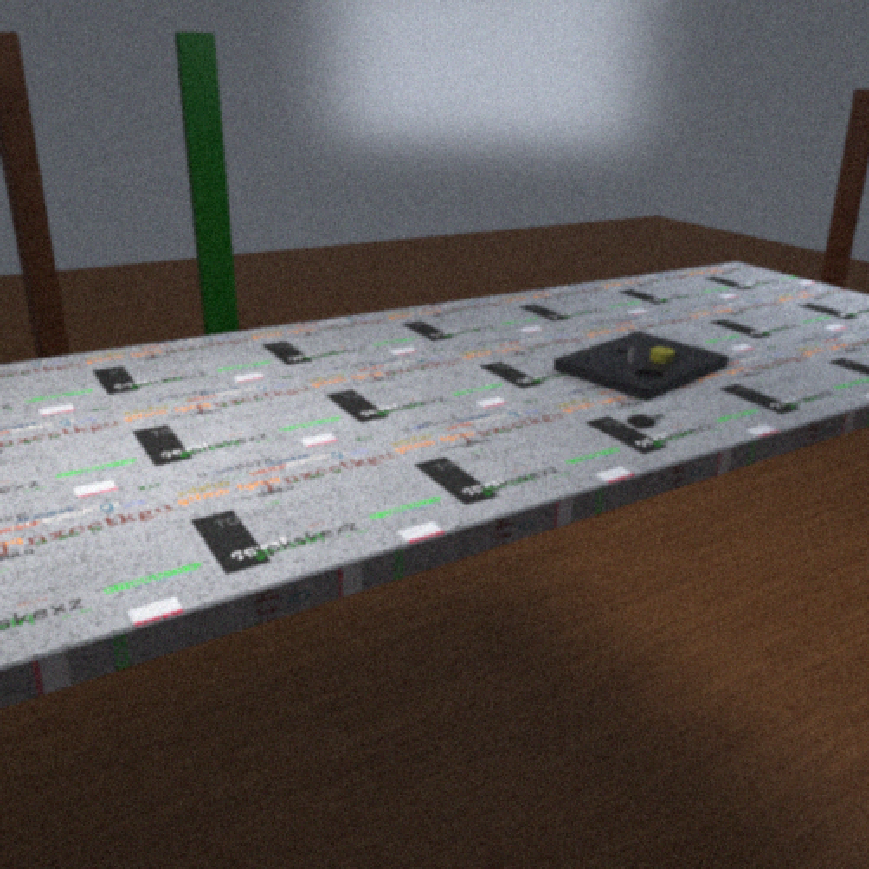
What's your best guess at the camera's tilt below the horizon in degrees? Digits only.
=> 24
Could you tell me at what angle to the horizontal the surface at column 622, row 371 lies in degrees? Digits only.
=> 2
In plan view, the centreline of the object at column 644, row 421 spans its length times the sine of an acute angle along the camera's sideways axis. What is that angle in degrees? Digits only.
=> 58
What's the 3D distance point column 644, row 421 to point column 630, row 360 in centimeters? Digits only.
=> 15
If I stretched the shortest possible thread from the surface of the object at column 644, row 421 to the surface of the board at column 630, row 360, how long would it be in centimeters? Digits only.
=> 4
